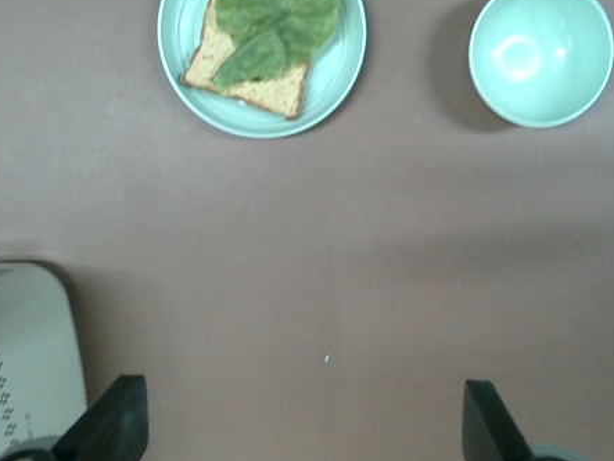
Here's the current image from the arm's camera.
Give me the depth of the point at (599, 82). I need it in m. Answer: 0.469 m
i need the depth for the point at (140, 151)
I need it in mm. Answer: 549 mm
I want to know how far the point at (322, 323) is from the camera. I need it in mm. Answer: 568 mm
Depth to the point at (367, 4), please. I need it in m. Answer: 0.518 m
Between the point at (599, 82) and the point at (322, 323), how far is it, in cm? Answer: 35.7 cm
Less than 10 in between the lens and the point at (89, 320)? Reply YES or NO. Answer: NO
